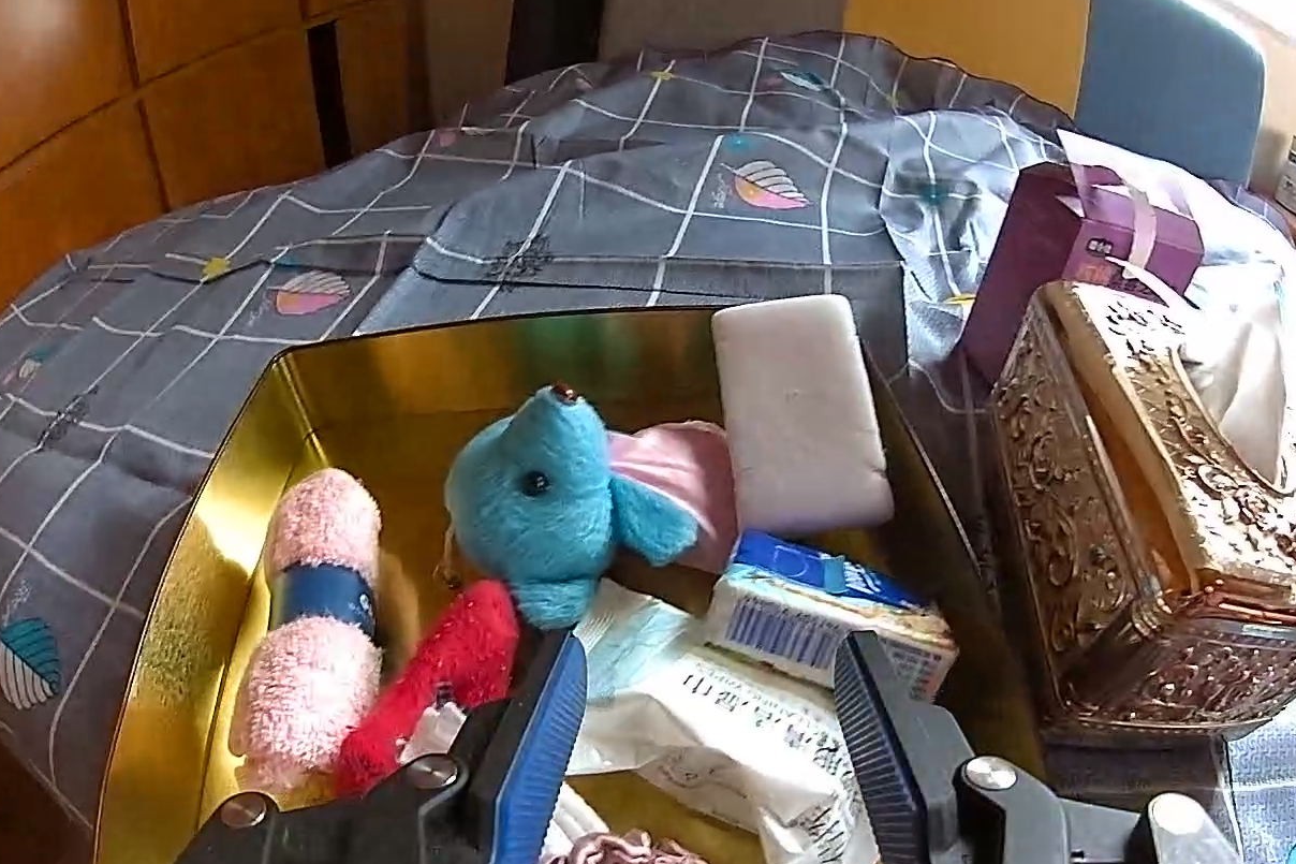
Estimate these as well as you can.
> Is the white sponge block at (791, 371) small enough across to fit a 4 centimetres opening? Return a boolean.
False
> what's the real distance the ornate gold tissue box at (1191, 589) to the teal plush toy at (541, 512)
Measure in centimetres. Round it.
20 centimetres
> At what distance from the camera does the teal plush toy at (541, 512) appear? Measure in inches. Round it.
8 inches
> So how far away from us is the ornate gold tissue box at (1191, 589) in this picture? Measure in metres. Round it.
0.14 metres
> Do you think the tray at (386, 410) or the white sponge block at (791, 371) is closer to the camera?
The white sponge block
